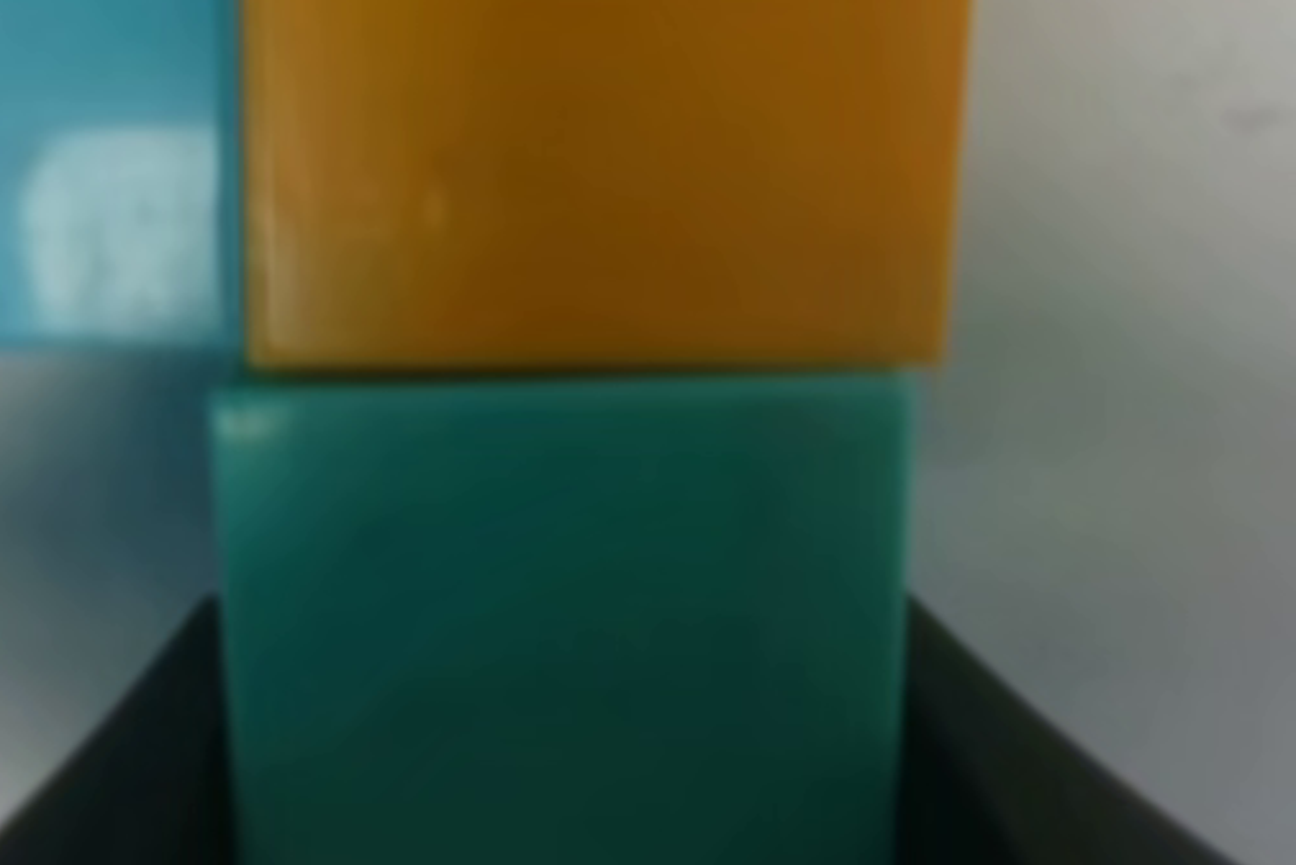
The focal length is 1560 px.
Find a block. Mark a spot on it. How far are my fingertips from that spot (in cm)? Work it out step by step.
Where the fingertips would meet: at (512, 660), depth ≈ 12.0 cm
Block: at (563, 635), depth ≈ 8.8 cm
Forward = object depth - fingertip depth = 8.8 - 12.0 = -3.2 cm
Right of the fingertips ≈ 0.2 cm
Down from the fingertips ≈ -0.9 cm
Distance = √(forward² + right² + down²) = √((-3.2)² + 0.2² + (-0.9)²) = 3.3 cm
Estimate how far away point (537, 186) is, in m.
0.09
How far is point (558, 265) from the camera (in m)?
0.09
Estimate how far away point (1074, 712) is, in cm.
11.0
